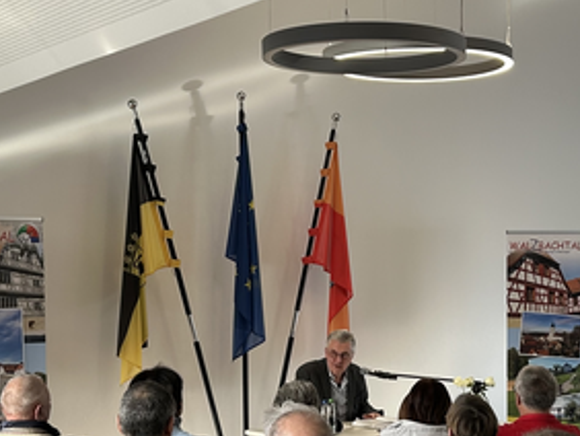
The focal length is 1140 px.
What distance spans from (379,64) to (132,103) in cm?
189

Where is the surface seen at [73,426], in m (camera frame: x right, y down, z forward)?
(-1.42, 1.37, 7.63)

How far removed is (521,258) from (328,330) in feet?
6.33

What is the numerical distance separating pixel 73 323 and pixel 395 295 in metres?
2.50

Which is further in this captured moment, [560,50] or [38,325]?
[560,50]

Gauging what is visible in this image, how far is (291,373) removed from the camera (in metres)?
8.40

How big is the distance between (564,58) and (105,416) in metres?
4.75

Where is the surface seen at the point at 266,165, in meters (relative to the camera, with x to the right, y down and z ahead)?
(-0.17, -0.38, 8.32)

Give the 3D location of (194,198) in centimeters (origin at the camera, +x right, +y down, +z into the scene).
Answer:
(-66, -13, 807)

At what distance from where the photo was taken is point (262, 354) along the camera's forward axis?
8.26 metres

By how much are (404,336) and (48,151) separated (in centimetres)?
300

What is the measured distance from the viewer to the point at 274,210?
8333mm

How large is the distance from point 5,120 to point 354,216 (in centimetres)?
266

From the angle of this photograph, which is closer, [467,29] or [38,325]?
[38,325]

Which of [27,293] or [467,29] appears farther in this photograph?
[467,29]

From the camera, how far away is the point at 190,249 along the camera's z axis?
26.4 ft

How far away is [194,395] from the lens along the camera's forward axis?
800cm

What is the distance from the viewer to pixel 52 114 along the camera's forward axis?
299 inches

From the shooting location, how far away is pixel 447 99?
29.5 ft

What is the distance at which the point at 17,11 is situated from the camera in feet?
16.1

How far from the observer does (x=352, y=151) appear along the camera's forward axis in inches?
341
